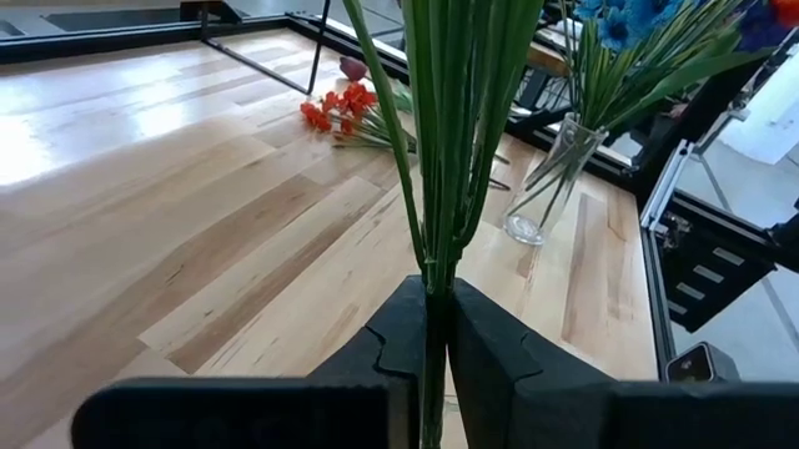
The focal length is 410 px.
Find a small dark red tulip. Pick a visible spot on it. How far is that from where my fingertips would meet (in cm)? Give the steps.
Where the fingertips would meet: pixel (439, 298), depth ≈ 11.0 cm
Small dark red tulip: pixel (353, 67), depth ≈ 67.1 cm
Ahead = object depth - fingertip depth = 67.1 - 11.0 = 56.1 cm
Right of the fingertips ≈ -9.0 cm
Down from the fingertips ≈ -28.5 cm
Straight-line distance = √(ahead² + right² + down²) = √(56.1² + (-9.0)² + (-28.5)²) = 63.6 cm
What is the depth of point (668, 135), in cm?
61.7
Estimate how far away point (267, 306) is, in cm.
29.5
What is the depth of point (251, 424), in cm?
3.4
